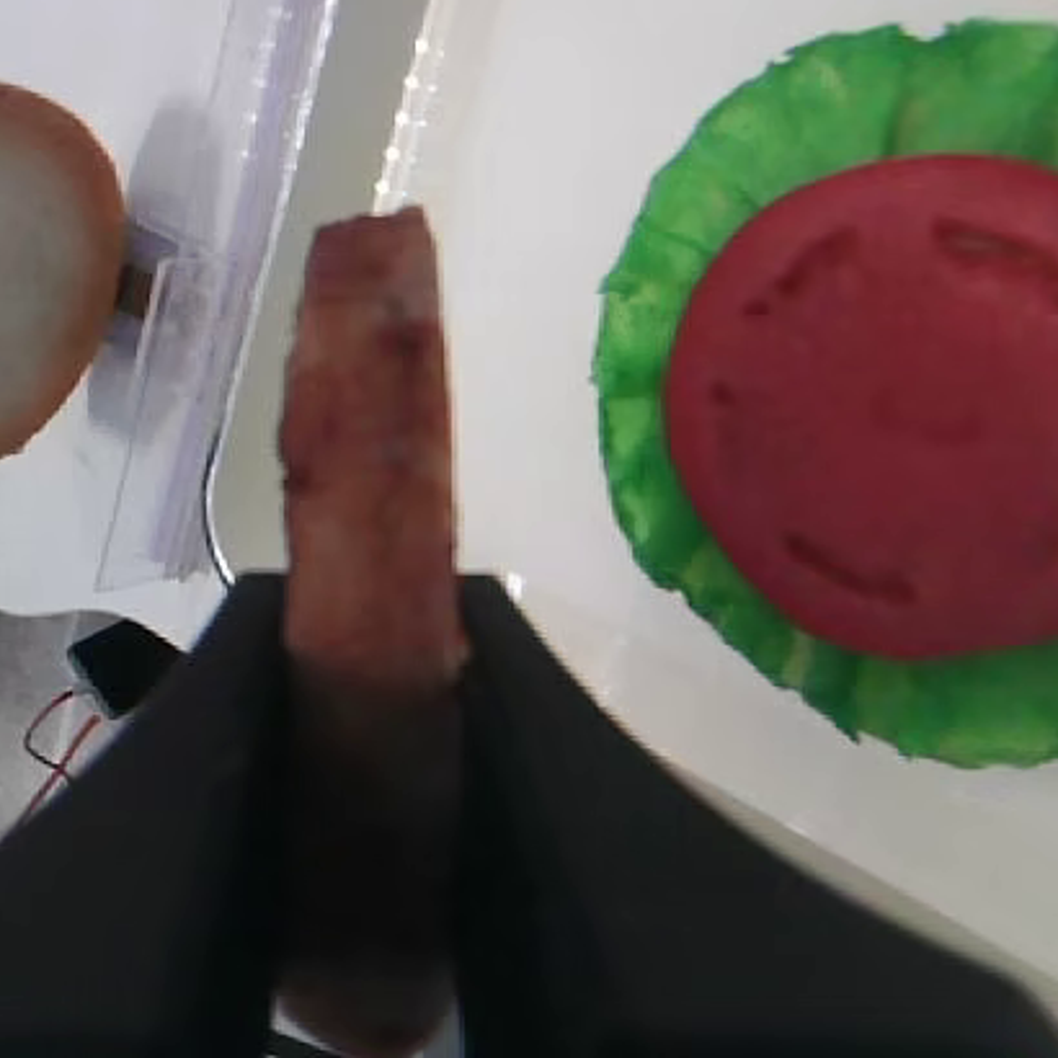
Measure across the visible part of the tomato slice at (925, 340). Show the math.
Real size ~ 8.0 cm
Edges: (925, 158), (925, 656)
Size in pixels = 656 - 158 = 498 px
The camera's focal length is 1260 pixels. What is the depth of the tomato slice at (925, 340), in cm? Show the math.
Depth = focal length * real size / size in pixels = 1260 * 8.0 / 498 = 20.2 cm
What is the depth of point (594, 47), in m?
0.262
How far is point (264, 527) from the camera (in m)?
0.310
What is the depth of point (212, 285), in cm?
31.1
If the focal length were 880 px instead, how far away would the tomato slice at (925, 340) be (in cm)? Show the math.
Depth = focal length * real size / size in pixels = 880 * 8.0 / 498 = 14.1 cm
